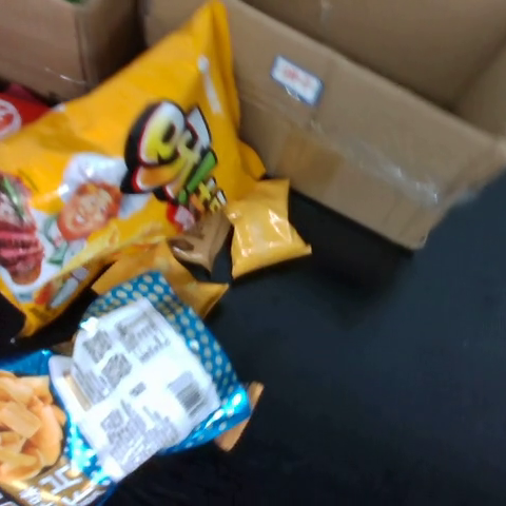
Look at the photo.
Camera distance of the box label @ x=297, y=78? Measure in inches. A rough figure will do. Somewhere near 18 inches.
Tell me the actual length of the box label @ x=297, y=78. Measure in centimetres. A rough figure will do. I'd say 4 centimetres.
